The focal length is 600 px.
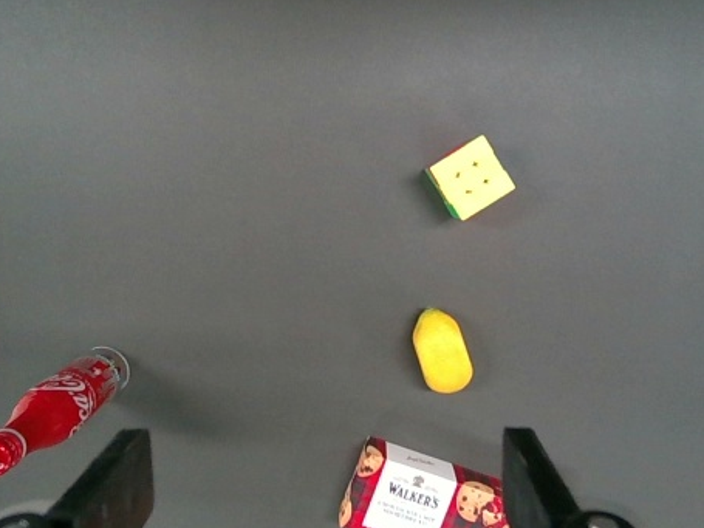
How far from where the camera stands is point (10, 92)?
0.570 metres

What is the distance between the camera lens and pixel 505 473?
0.137 m

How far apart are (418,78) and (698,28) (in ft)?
0.906

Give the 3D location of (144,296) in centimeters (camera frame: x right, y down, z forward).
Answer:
(-20.8, 3.2, 60.1)

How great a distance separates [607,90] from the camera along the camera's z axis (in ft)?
1.863

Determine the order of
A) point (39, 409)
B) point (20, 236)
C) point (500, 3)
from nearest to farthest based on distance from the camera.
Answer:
point (39, 409), point (500, 3), point (20, 236)

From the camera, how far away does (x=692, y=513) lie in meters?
0.636

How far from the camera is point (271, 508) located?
0.635m

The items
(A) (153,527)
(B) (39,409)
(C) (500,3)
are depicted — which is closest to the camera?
(B) (39,409)

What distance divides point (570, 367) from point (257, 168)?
37.4 cm

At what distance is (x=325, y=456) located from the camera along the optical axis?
62.6 centimetres

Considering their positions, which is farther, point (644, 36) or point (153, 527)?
point (153, 527)

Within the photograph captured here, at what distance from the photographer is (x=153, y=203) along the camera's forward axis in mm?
586

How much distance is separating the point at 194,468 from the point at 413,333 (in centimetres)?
27.0

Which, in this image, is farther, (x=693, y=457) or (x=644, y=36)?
(x=693, y=457)

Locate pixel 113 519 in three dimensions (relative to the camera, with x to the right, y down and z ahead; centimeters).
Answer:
(-4.8, 5.1, 12.2)

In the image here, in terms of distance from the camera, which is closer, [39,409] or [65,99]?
[39,409]

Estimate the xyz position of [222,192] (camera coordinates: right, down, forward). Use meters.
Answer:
(-0.127, -0.070, 0.584)

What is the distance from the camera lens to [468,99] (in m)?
0.570

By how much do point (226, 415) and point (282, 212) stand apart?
217mm

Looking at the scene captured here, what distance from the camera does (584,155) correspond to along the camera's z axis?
57.8 centimetres

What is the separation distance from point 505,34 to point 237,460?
0.504 metres

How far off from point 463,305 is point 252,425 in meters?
0.247
